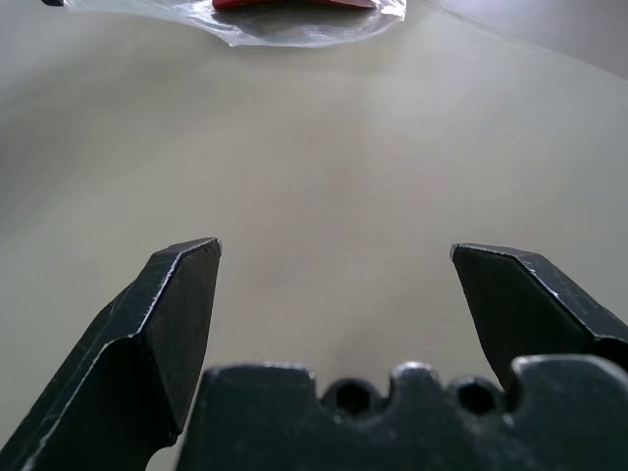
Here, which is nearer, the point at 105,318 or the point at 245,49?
the point at 105,318

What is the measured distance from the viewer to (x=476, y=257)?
3.53 inches

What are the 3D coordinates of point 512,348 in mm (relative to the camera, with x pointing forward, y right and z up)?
(76, 40, -23)

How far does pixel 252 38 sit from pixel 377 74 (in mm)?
113

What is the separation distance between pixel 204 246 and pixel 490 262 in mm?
64

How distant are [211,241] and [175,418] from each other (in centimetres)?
4.3

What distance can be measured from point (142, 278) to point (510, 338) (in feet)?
0.234

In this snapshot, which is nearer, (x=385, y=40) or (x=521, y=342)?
(x=521, y=342)

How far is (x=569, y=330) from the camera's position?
0.202 feet

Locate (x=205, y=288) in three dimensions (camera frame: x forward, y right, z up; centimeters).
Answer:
(9.0, -2.4, -1.3)

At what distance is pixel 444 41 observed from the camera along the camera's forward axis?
0.279 metres

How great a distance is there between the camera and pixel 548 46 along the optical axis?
261 millimetres

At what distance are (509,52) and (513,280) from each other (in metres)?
0.251

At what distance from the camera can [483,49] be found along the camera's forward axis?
268mm

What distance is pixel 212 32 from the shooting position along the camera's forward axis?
1.058ft

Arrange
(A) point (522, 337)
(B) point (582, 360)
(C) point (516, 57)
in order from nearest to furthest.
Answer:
(B) point (582, 360) → (A) point (522, 337) → (C) point (516, 57)

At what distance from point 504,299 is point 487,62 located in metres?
0.237

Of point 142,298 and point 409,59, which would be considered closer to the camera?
point 142,298

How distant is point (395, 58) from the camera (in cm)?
27.3

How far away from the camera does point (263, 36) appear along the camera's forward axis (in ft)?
1.015

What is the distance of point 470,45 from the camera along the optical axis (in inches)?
10.76

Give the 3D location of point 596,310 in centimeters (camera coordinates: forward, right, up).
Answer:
(6.2, 4.7, -1.2)

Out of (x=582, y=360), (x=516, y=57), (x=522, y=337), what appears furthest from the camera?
(x=516, y=57)
